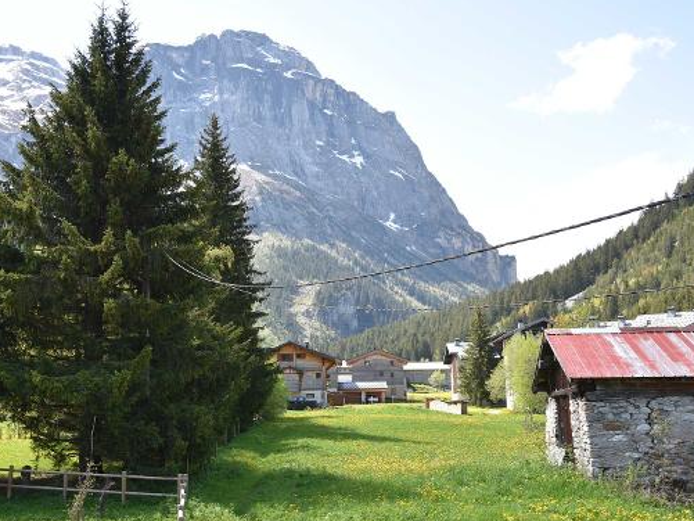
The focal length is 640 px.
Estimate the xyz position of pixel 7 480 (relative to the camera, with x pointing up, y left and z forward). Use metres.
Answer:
(-7.52, 11.63, 21.39)

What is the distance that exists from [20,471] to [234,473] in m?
7.73

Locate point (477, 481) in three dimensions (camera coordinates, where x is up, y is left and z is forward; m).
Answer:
(-7.11, -4.17, 20.52)

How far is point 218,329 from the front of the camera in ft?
95.3

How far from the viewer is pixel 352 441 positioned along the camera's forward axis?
119 ft

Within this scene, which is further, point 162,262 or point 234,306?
point 234,306

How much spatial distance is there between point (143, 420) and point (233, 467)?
7060mm

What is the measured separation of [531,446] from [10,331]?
25600 millimetres

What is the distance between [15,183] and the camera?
2297 cm

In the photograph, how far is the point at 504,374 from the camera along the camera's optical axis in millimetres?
69169

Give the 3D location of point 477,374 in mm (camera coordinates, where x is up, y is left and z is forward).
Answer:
(-13989, -15881, 78186)

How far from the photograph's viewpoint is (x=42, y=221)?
21.8m

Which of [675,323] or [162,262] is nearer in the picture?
[162,262]

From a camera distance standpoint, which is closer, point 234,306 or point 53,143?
point 53,143

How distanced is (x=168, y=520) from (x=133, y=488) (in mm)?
4202

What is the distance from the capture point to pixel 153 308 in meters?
20.3

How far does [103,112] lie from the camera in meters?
23.2

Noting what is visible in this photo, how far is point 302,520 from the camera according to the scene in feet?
52.3

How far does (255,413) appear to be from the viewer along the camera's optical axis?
45.4 m

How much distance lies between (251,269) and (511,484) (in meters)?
26.6

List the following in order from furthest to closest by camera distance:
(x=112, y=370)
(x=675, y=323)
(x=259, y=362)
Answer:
(x=675, y=323) > (x=259, y=362) > (x=112, y=370)

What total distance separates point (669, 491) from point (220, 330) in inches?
763

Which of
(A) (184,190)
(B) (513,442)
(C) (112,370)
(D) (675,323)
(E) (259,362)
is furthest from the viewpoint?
(D) (675,323)
